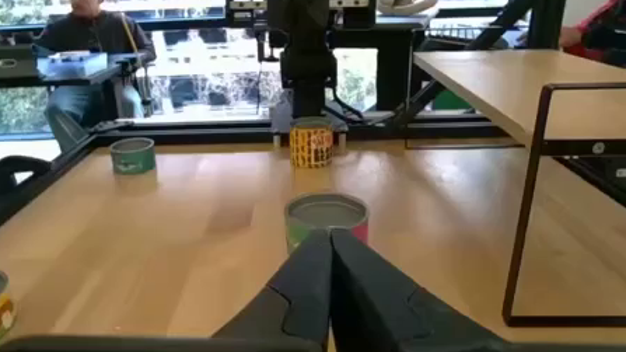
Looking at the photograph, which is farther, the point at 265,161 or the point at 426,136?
the point at 426,136

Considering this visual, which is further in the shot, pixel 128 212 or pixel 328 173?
pixel 328 173

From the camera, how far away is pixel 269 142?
2.504ft

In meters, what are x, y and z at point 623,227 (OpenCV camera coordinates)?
(0.324, 0.054, 0.494)

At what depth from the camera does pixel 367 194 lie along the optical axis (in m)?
0.572

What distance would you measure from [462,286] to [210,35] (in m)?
3.021

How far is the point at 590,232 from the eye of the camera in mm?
487

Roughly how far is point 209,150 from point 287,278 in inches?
26.67

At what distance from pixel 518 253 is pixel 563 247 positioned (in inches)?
6.30

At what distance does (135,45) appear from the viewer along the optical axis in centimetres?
231.9

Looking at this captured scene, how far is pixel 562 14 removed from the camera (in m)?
0.702

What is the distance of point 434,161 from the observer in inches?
26.63

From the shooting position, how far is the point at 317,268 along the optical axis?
8.2 cm

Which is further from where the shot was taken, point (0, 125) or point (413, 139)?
point (0, 125)

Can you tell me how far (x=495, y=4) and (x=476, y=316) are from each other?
10.467 feet

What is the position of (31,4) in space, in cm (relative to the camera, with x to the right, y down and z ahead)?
(-191.7, -116.3, 292.2)

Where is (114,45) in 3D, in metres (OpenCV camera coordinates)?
(-0.999, -0.653, 2.195)

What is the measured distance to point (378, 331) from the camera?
0.217ft

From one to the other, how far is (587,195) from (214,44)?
2902 mm

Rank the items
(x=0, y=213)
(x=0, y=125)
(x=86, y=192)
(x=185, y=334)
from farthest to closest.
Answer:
(x=0, y=125) → (x=86, y=192) → (x=0, y=213) → (x=185, y=334)

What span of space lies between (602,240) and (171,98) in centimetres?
311.7

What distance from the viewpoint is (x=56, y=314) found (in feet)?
1.171

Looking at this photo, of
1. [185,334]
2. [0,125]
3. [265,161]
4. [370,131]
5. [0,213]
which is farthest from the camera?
[0,125]
